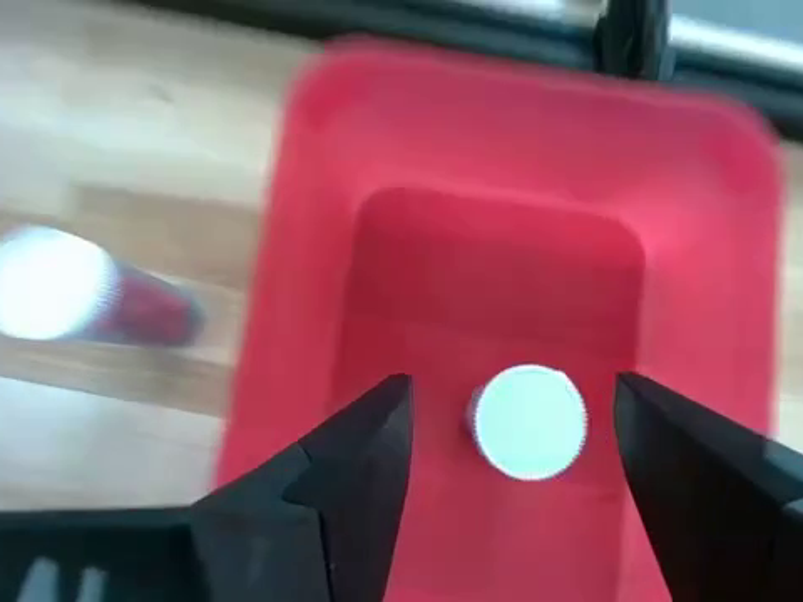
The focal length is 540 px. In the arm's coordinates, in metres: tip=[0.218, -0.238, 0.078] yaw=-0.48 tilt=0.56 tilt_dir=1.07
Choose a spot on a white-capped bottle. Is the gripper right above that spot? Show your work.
White-capped bottle: pixel (529, 422)
Going straight down, the gripper lands at: (512, 395)
Error right in the picture ≈ 0.003 m
Error up in the picture ≈ -0.006 m
Picture right, in the arm's axes = (cos(yaw), sin(yaw)) = (cos(-0.48), sin(-0.48)) = (0.887, -0.462)
Picture up, in the arm's axes = (-sin(yaw), cos(yaw)) = (0.462, 0.887)
Move = error right · picture right + error up · picture up = 0.003 · (0.887, -0.462) + (-0.006) · (0.462, 0.887) = (0.000, -0.007) m
New position = tip + move = (0.218, -0.238) + (0.000, -0.007) = (0.218, -0.245) m
Distance to move = √(0.000² + (-0.007)²) = 0.007 m
Lined up (within 0.02 m)? 0.007 < 0.02, so yes
